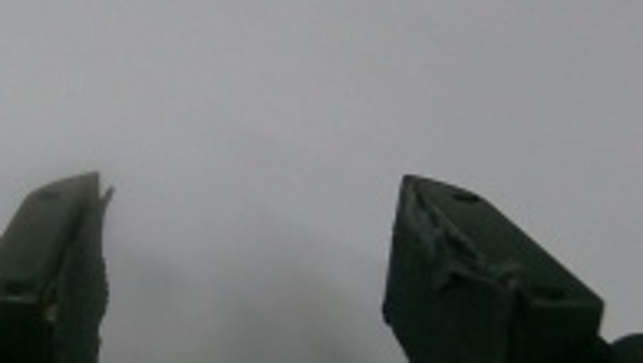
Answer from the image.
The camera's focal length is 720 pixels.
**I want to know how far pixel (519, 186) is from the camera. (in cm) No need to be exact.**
around 18 cm

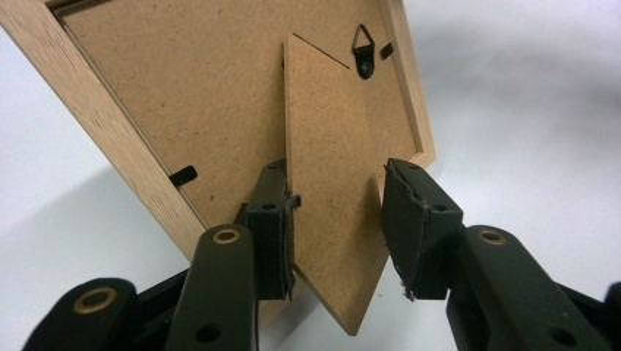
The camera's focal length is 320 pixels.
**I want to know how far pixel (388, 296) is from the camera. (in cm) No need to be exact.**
around 14 cm

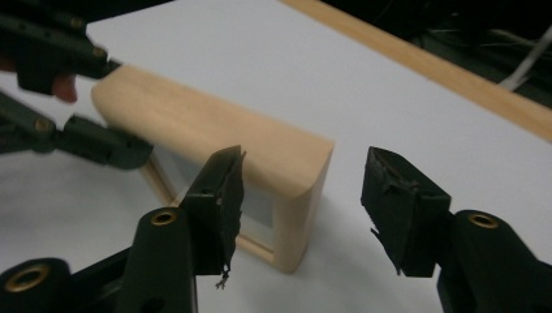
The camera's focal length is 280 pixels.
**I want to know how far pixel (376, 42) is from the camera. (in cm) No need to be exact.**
around 45 cm

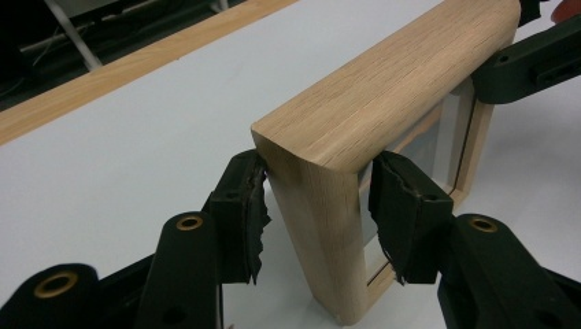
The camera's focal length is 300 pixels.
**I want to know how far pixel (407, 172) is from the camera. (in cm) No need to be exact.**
around 8 cm

